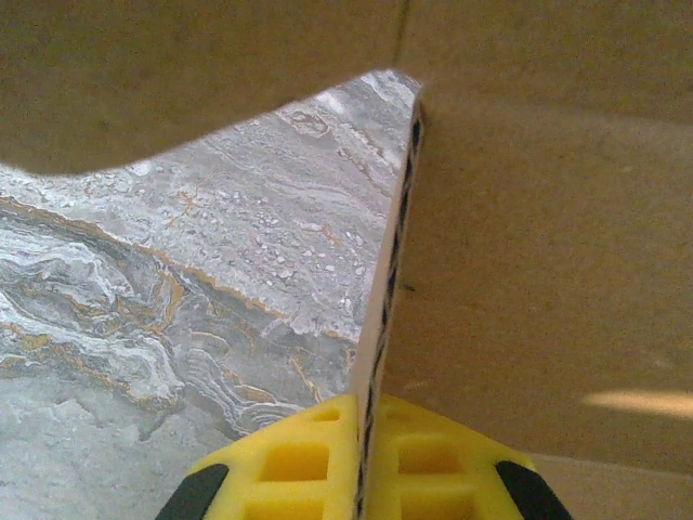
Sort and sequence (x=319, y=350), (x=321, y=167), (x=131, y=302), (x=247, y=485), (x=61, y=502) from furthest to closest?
1. (x=321, y=167)
2. (x=319, y=350)
3. (x=131, y=302)
4. (x=61, y=502)
5. (x=247, y=485)

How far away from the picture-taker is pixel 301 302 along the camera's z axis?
0.646ft

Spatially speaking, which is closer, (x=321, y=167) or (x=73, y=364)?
(x=73, y=364)

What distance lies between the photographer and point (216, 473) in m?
0.061

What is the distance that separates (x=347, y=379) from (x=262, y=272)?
0.203 ft

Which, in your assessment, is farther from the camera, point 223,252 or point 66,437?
point 223,252

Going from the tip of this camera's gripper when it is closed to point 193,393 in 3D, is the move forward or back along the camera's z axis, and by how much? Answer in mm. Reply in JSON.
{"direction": "forward", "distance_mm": 72}

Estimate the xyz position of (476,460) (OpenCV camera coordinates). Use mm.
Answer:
(19, 30, 63)

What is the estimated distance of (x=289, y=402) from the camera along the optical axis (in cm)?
17.8

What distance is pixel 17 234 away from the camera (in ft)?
0.535

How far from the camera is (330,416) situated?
0.080m

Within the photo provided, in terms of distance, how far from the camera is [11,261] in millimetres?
159

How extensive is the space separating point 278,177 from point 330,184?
0.028m

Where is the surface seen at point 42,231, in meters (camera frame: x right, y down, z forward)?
(-0.123, -0.012, 0.167)

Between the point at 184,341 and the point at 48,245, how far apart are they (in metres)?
0.065

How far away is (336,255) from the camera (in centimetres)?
21.4

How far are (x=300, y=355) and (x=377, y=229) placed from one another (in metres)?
0.081

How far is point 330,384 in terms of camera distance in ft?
0.614

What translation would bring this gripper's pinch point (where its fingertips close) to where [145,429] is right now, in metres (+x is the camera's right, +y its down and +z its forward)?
(-0.077, 0.027, 0.061)

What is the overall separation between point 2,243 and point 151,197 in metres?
0.056

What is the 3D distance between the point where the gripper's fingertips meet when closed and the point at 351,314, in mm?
112

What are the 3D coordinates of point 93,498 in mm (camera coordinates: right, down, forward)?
(-87, 80, 141)

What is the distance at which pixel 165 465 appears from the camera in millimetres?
152

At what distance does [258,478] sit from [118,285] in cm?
13.7

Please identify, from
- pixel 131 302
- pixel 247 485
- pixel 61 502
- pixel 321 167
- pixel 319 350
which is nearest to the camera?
pixel 247 485

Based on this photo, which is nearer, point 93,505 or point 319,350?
point 93,505

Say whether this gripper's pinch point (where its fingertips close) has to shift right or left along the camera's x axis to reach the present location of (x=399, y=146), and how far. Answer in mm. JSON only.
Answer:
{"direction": "right", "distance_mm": 28}
